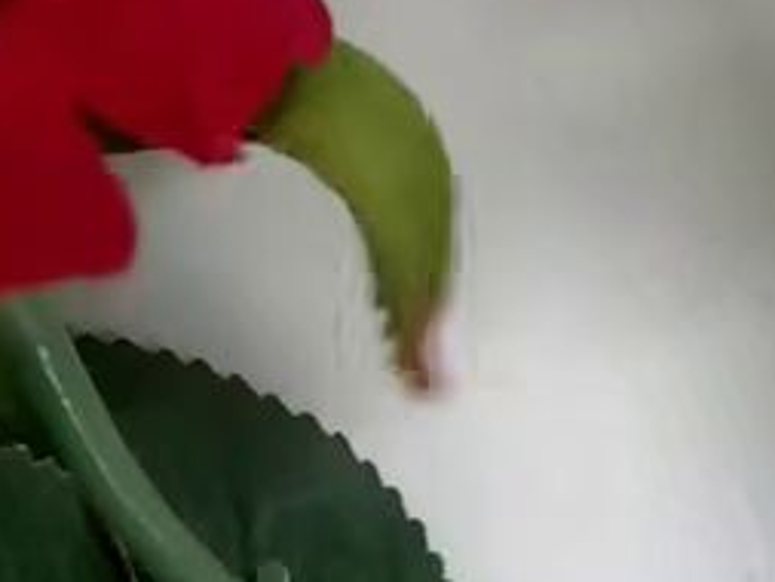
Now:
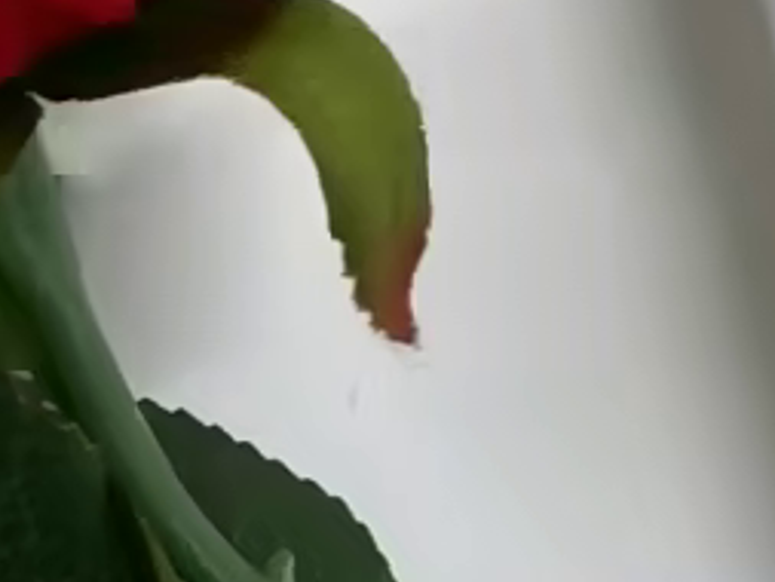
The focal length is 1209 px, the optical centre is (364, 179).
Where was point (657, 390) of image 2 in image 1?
[678, 489]
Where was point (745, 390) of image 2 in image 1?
out of view
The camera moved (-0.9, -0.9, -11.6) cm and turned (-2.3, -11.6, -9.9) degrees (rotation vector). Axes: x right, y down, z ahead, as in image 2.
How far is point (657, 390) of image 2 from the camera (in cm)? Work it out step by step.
Match in image 1: (678, 489)
Lens distortion: small
Corrected for the turn = (678, 489) rotated by (2.3, 11.6, 9.9) degrees = (892, 532)
Disparity in x = 892 - 657 = 235 px
Pixels from centre = 892 - 364 = 528 px
Depth = (focal length * move right - pixels from centre * move ahead) / disparity = (1209 * (-0.9) - 528 * (-11.6)) / 235 = (-1088.1 - (-6124.8)) / 235 = 5036.7 / 235 = 21.4 cm
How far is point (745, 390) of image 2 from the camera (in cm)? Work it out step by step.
Match in image 1: out of view, so can't triangulate
Estimated depth: about 21.1 cm
